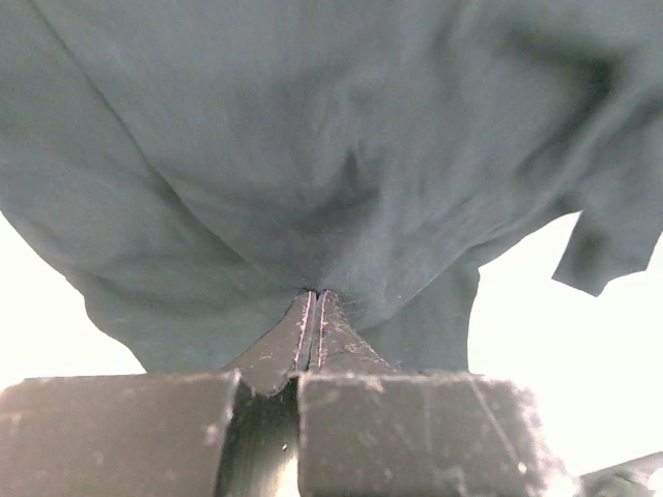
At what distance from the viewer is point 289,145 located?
206mm

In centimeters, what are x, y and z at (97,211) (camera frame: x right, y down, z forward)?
(-11.0, -2.0, 18.7)

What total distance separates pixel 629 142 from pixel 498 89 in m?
0.110

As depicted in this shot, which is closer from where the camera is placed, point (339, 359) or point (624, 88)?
point (339, 359)

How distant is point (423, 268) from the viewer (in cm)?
25.7

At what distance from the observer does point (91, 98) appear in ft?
0.574

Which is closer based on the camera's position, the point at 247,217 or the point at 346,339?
the point at 346,339

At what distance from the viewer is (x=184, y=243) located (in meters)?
0.210

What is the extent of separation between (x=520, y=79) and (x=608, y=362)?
0.942 feet

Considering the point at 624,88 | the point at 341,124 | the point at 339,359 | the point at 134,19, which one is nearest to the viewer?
the point at 339,359

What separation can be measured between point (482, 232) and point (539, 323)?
11.5cm

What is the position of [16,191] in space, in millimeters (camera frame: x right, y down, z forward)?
(-138, -27, 173)

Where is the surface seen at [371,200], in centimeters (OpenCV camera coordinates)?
(2.1, -3.0, 22.9)

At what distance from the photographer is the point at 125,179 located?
191 millimetres

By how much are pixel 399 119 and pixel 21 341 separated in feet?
0.726

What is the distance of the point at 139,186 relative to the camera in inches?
7.65

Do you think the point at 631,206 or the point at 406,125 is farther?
the point at 631,206

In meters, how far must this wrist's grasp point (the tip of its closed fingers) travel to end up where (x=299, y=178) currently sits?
0.085

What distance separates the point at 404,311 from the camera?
0.275 meters

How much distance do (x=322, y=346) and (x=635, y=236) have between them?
0.307 m

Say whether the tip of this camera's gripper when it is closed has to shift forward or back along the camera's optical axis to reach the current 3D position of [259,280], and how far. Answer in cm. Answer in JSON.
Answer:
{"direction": "forward", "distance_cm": 8.0}

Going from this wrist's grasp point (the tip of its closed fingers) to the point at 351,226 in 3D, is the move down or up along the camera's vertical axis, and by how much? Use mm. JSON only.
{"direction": "up", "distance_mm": 32}

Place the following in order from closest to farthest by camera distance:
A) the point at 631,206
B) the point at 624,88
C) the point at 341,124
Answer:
the point at 341,124 → the point at 624,88 → the point at 631,206

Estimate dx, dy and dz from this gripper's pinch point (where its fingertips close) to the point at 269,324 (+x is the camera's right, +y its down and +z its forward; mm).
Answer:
(-32, 25, 87)

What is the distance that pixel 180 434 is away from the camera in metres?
0.031

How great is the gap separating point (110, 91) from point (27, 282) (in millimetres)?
96

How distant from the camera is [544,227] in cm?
28.6
